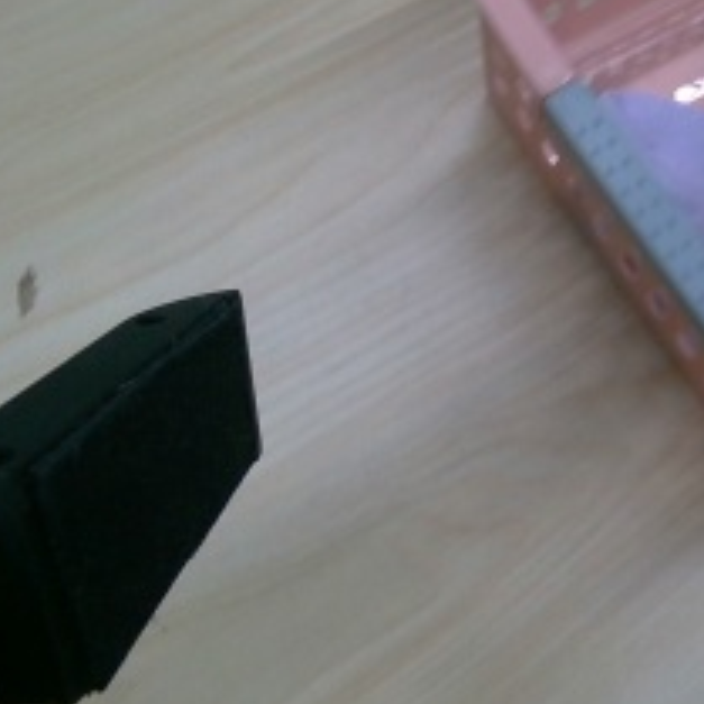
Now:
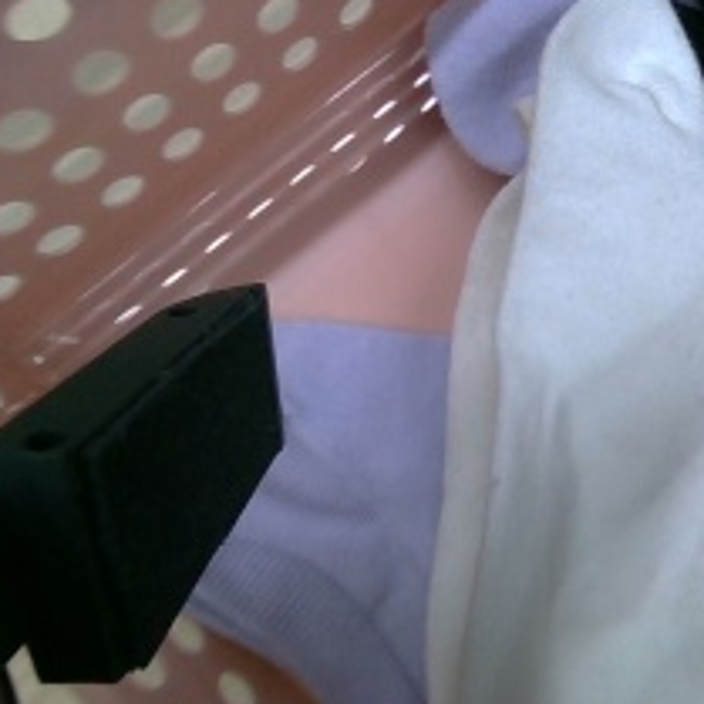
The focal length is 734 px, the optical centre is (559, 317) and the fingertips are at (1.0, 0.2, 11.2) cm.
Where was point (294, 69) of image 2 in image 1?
out of view
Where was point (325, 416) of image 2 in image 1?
[672, 149]
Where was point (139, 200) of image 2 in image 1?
out of view
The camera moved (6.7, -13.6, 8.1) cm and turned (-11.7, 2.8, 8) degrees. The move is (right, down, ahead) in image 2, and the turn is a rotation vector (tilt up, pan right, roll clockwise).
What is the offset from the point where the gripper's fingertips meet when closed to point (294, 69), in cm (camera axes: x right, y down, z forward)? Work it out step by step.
In image 1: out of view, so can't triangulate
Depth ≈ 15.3 cm
Right of the camera = (x − centre x) × depth / focal length = (294 − 559) × 15.3 / 734 = -5.5 cm
Down from the camera = (y − centre y) × depth / focal length = (69 − 317) × 15.3 / 734 = -5.2 cm
From the fingertips = (right, down, depth) − fingertips = (-5.5, -5.2, 15.3) − (1.0, 0.2, 11.2) = (-6.5, -5.4, 4.1) cm
If I closed now, would that point be between the fingertips? no
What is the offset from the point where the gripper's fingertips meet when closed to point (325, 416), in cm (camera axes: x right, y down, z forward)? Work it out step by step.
In image 1: (672, 149)
Lens distortion: small
Without the rotation = (672, 149) rotated by (11.7, -2.8, -8) degrees = (605, -30)
Disparity in y = -30 − 416 = -446 px
Pixels from centre = -30 − 317 = -347 px
Depth = (focal length × move down − pixels from centre × move ahead) / disparity = (734 × (-13.6) − (-347) × 8.1) / (-446) = (-9982.4 − (-2810.7)) / (-446) = -7171.7 / (-446) = 16.1 cm
Right of the camera = (x − centre x) × depth / focal length = (325 − 559) × 16.1 / 734 = -5.1 cm
Down from the camera = (y − centre y) × depth / focal length = (416 − 317) × 16.1 / 734 = 2.2 cm
From the fingertips = (right, down, depth) − fingertips = (-5.1, 2.2, 16.1) − (1.0, 0.2, 11.2) = (-6.1, 2.0, 4.9) cm
If I closed now, would that point be between the fingertips? no
